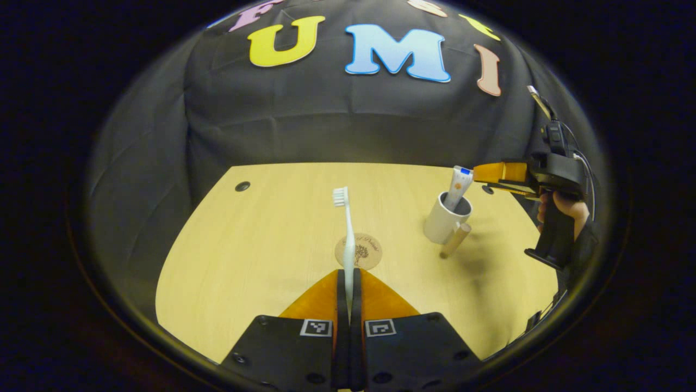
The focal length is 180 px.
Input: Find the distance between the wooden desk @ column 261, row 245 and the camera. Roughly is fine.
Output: Approximately 316 mm
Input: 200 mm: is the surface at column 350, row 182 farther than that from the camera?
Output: Yes
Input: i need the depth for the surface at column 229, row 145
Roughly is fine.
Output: Approximately 637 mm
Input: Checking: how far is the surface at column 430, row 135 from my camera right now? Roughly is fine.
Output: Approximately 606 mm
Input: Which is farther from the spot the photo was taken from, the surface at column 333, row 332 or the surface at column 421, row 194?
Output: The surface at column 421, row 194
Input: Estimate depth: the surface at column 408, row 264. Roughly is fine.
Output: Approximately 296 mm
